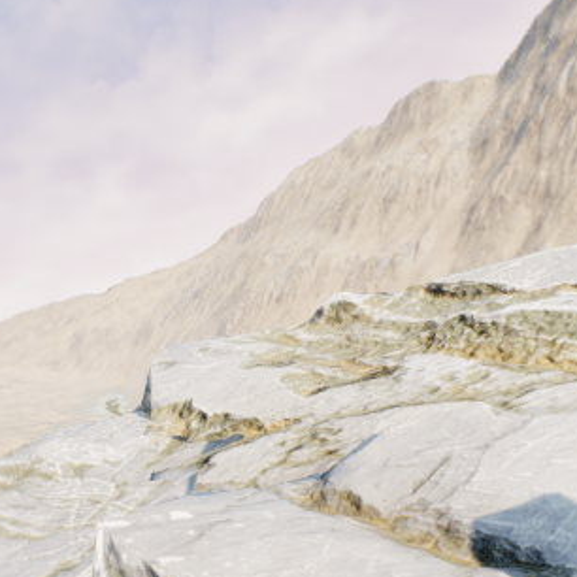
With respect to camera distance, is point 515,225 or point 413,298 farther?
point 515,225

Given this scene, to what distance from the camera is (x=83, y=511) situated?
36.4ft

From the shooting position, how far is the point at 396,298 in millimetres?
15869

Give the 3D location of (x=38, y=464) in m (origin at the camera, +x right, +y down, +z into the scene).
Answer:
(-6.12, 4.30, 13.59)

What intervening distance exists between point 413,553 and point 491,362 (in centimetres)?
587

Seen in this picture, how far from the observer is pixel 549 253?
572 inches

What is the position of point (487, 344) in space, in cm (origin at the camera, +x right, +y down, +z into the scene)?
(394, 127, 1283)

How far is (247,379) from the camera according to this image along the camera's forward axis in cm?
1411

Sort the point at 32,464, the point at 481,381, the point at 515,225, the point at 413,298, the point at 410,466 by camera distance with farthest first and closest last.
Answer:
the point at 515,225 > the point at 413,298 > the point at 32,464 > the point at 481,381 > the point at 410,466

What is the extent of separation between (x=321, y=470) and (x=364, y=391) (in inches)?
94.4

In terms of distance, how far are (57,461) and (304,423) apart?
6148mm

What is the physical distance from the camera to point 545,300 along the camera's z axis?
12.7 meters

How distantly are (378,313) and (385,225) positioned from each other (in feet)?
217

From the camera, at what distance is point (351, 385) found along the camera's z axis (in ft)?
40.9

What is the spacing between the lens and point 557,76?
6931 cm

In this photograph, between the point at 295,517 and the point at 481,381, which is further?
the point at 481,381

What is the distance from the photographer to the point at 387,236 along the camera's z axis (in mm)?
77587

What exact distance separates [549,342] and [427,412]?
2.95 meters

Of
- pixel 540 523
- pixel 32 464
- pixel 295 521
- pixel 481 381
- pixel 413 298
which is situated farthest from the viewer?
pixel 413 298

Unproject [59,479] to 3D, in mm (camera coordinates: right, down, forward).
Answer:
(-5282, 4401, 12790)

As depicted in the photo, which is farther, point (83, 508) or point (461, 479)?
point (83, 508)

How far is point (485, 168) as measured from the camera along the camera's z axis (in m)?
73.2

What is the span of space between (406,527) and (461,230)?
6071cm
